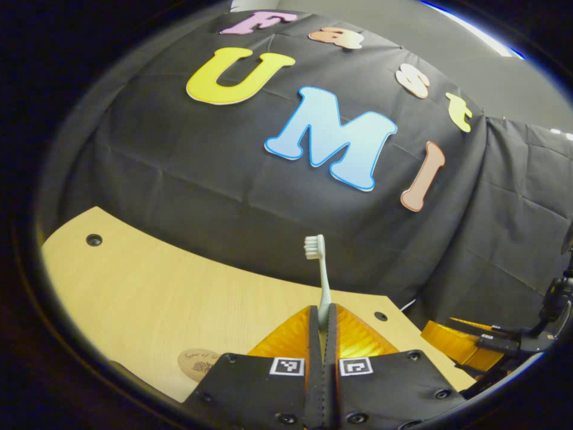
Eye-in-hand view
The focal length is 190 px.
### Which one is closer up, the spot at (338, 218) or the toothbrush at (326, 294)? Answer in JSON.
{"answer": "toothbrush at (326, 294)"}

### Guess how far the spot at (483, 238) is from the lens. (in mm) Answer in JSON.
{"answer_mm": 540}

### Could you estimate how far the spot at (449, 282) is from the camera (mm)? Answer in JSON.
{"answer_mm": 632}

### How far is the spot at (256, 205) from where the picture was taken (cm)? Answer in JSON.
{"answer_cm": 66}

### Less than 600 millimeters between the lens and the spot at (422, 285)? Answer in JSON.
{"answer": false}

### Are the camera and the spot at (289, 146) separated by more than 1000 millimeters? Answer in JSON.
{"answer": false}

